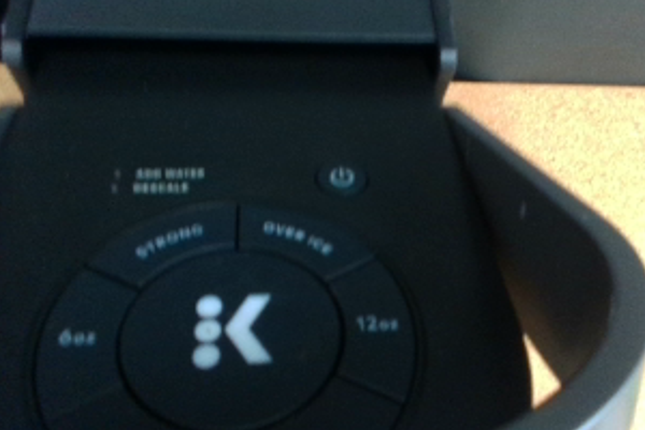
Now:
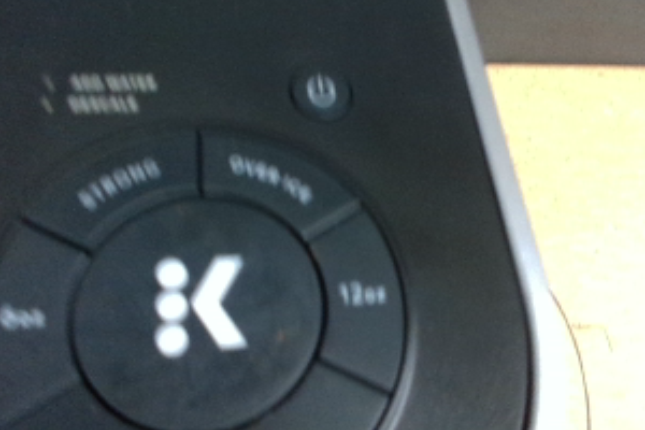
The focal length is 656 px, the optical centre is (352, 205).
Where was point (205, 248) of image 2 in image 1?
[239, 288]
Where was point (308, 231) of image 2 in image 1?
[329, 276]
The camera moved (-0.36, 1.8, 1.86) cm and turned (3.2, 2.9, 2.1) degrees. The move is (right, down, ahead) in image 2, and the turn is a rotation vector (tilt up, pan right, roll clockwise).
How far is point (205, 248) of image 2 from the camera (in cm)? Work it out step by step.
Same point in image 1: (239, 288)
Lens distortion: small
Corrected for the turn = (239, 288) rotated by (-3.2, -2.9, -2.1) degrees = (207, 331)
Shift in y = 331 - 248 = 83 px
Pixels from centre = 331 - 205 = 126 px
Depth = (focal length * move down - pixels from centre * move ahead) / shift = (656 * 1.8 - 126 * 1.86) / 83 = (1180.8 - 234.36) / 83 = 946.44 / 83 = 11.4 cm
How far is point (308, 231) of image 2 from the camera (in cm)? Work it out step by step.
Same point in image 1: (329, 276)
Lens distortion: small
Corrected for the turn = (329, 276) rotated by (-3.2, -2.9, -2.1) degrees = (299, 315)
Shift in y = 315 - 231 = 84 px
Pixels from centre = 315 - 205 = 110 px
Depth = (focal length * move down - pixels from centre * move ahead) / shift = (656 * 1.8 - 110 * 1.86) / 84 = (1180.8 - 204.6) / 84 = 976.2 / 84 = 11.6 cm
